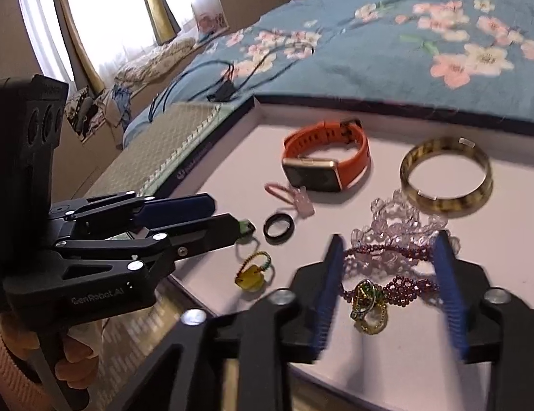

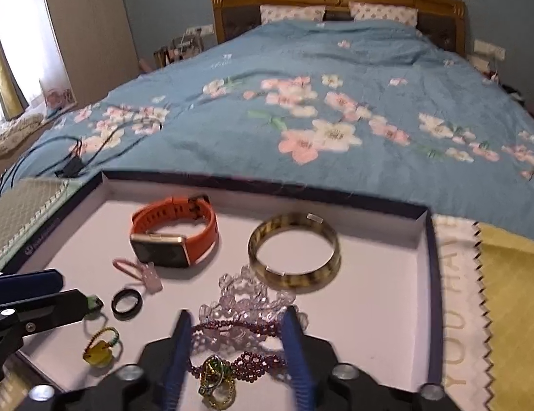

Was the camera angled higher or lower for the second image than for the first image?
higher
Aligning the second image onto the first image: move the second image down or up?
up
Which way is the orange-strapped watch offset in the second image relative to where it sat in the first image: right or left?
left
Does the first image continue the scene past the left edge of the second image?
yes
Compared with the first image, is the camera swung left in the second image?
no
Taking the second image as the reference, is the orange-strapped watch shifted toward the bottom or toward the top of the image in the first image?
toward the top
